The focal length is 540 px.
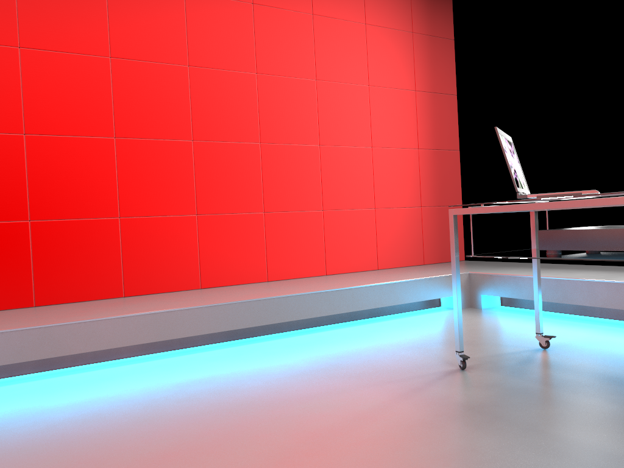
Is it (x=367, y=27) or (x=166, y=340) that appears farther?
(x=367, y=27)

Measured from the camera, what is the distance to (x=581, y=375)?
2.10 meters

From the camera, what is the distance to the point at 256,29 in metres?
3.88

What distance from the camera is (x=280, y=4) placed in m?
3.98

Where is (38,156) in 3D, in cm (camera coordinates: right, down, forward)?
(-159, -45, 315)

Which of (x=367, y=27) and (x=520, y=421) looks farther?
(x=367, y=27)

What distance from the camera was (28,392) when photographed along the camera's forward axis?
2.27 metres

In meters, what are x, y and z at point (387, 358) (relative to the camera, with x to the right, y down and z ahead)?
(0.36, 0.58, 2.53)

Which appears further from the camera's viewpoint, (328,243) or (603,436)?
(328,243)

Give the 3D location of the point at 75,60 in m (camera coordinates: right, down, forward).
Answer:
(-1.43, -1.05, 3.27)

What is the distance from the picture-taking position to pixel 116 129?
11.1 feet

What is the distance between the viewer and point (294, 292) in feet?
10.5

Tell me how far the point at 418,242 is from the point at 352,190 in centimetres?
80

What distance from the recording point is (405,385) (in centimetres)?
209

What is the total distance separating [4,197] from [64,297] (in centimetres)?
66

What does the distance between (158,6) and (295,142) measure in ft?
4.24

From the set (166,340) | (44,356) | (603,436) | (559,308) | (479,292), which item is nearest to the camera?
(603,436)

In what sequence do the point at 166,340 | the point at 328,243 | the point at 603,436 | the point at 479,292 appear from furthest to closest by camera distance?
the point at 328,243 → the point at 479,292 → the point at 166,340 → the point at 603,436

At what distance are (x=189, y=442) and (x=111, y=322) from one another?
44.7 inches

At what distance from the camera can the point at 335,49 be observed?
4228 millimetres

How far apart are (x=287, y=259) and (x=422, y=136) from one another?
5.54 feet

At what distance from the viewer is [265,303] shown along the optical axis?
3.00 m

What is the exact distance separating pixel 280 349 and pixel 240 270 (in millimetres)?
1083
